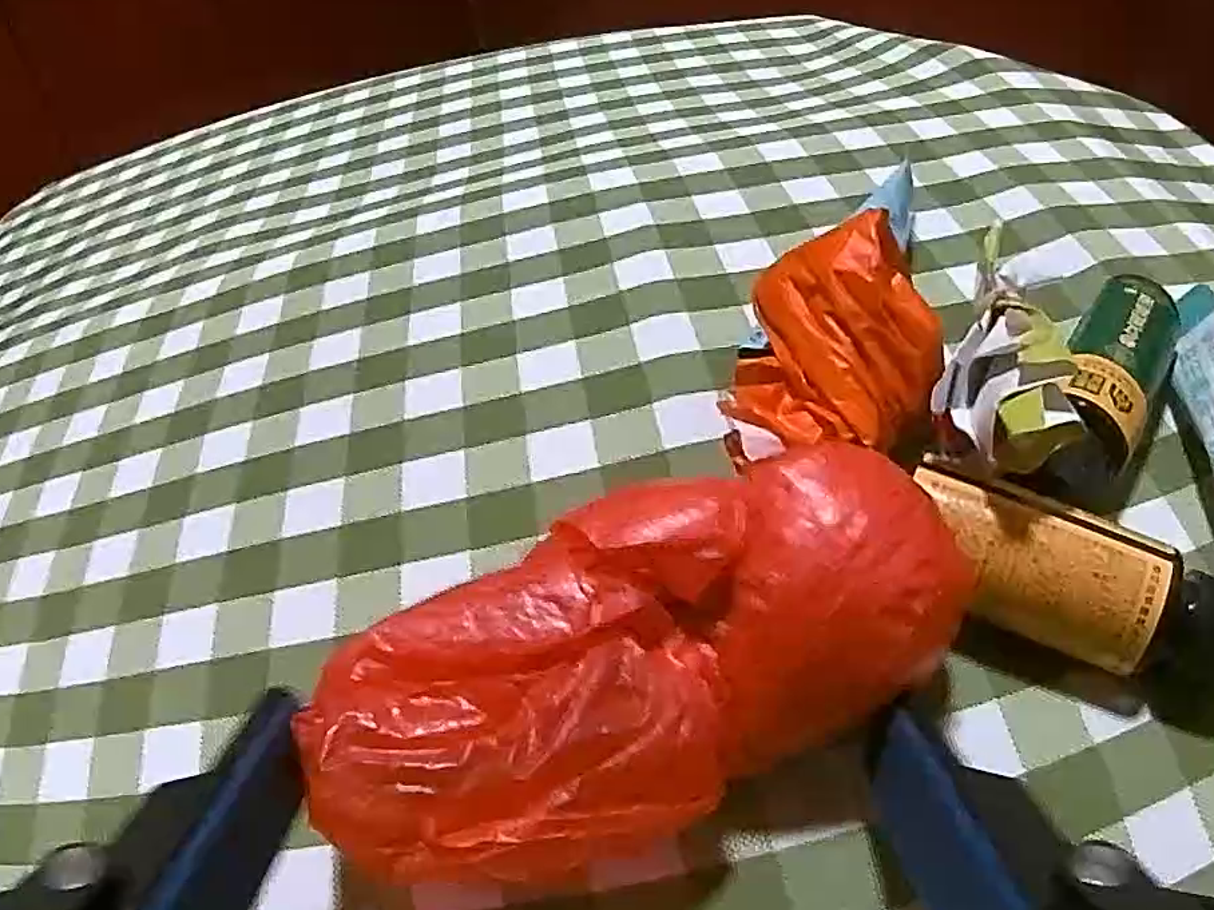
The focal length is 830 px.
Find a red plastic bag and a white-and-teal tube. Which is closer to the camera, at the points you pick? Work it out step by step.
Red plastic bag: at (534, 722), depth ≈ 10.0 cm
White-and-teal tube: at (1209, 385), depth ≈ 14.3 cm
Comparison: 10.0 < 14.3
Closer: red plastic bag
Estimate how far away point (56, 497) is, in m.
0.201
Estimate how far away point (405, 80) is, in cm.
40.7
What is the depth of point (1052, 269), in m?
0.196
